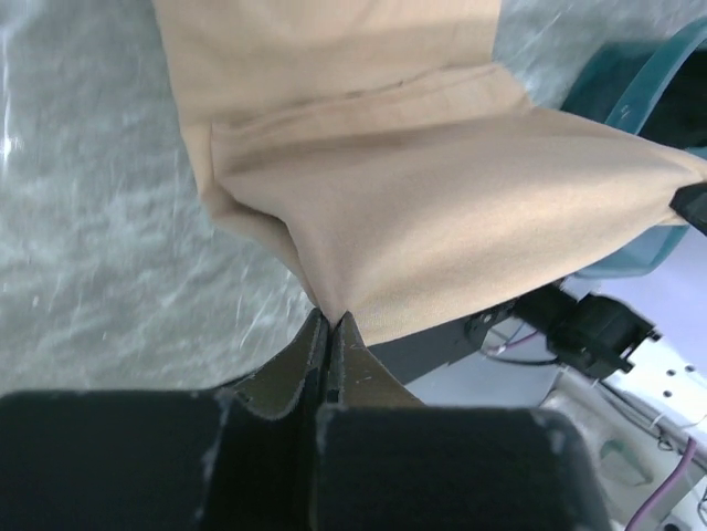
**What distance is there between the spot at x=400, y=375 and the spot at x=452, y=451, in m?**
Straight line: 0.479 m.

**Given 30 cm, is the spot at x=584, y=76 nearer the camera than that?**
No.

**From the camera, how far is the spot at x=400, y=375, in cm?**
Maybe 49.5 cm.

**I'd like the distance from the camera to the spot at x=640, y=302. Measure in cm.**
It's roughly 72.9 cm from the lens.

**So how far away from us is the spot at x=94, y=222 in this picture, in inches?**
It's about 8.9 in away.

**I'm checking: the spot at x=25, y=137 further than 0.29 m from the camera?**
No.

